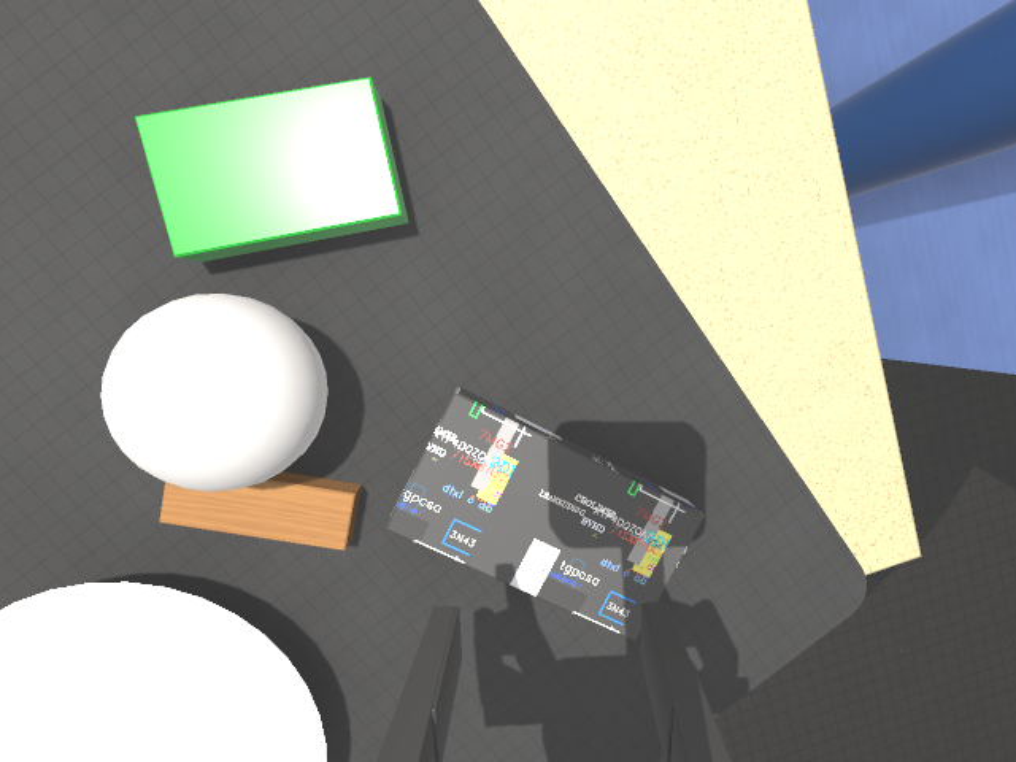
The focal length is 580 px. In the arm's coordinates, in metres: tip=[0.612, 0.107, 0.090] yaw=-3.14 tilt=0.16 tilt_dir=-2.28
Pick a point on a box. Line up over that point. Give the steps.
Box: pixel (543, 515)
Going straight down, the gripper lands at: (527, 519)
Error right in the picture ≈ 0.006 m
Error up in the picture ≈ 0.002 m
Picture right, in the arm's axes = (cos(yaw), sin(yaw)) = (cos(-3.14), sin(-3.14)) = (-1.000, -0.002)
Picture up, in the arm's axes = (-sin(yaw), cos(yaw)) = (0.002, -1.000)
Move = error right * picture right + error up * picture up = 0.006 * (-1.000, -0.002) + 0.002 * (0.002, -1.000) = (-0.006, -0.002) m
New position = tip + move = (0.612, 0.107) + (-0.006, -0.002) = (0.606, 0.105) m
Distance to move = sqrt((-0.006)^2 + (-0.002)^2) = 0.006 m
Lined up before moving (within 0.02 m)? 0.006 < 0.02, so yes
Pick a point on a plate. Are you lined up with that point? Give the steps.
Plate: pixel (113, 686)
Going straight down, the gripper lands at: (527, 519)
Error right in the picture ≈ -0.169 m
Error up in the picture ≈ -0.068 m
Picture right, in the arm's axes = (cos(yaw), sin(yaw)) = (cos(-3.14), sin(-3.14)) = (-1.000, -0.002)
Picture up, in the arm's axes = (-sin(yaw), cos(yaw)) = (0.002, -1.000)
Move = error right * picture right + error up * picture up = -0.169 * (-1.000, -0.002) + (-0.068) * (0.002, -1.000) = (0.169, 0.068) m
New position = tip + move = (0.612, 0.107) + (0.169, 0.068) = (0.781, 0.175) m
Distance to move = sqrt(0.169^2 + 0.068^2) = 0.182 m
Lined up (within 0.02 m)? 0.182 >= 0.02, so no
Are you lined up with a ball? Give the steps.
Ball: pixel (215, 392)
Going straight down, the gripper lands at: (527, 519)
Error right in the picture ≈ -0.093 m
Error up in the picture ≈ 0.059 m
Picture right, in the arm's axes = (cos(yaw), sin(yaw)) = (cos(-3.14), sin(-3.14)) = (-1.000, -0.002)
Picture up, in the arm's axes = (-sin(yaw), cos(yaw)) = (0.002, -1.000)
Move = error right * picture right + error up * picture up = -0.093 * (-1.000, -0.002) + 0.059 * (0.002, -1.000) = (0.093, -0.059) m
New position = tip + move = (0.612, 0.107) + (0.093, -0.059) = (0.705, 0.048) m
Distance to move = sqrt(0.093^2 + (-0.059)^2) = 0.110 m
Lined up (within 0.02 m)? 0.110 >= 0.02, so no
